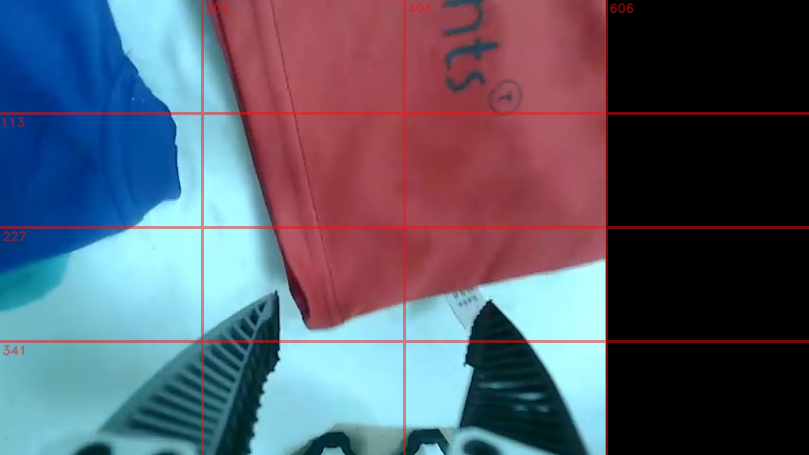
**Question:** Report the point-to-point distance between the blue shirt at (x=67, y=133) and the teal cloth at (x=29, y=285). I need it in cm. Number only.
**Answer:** 8.3

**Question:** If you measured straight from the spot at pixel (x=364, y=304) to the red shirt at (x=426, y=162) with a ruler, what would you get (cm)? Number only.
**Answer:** 6.7

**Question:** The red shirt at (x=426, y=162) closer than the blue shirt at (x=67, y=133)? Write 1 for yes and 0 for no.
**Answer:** 0

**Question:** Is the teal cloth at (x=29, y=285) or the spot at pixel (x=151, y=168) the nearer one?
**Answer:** spot at pixel (x=151, y=168)

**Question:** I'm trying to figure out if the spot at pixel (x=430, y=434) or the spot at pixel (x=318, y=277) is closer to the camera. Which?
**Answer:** spot at pixel (x=318, y=277)

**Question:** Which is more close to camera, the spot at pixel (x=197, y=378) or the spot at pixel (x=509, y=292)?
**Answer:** spot at pixel (x=197, y=378)

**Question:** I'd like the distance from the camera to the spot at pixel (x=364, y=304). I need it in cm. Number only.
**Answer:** 19.1

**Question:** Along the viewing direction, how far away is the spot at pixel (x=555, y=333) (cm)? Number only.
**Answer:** 20.8

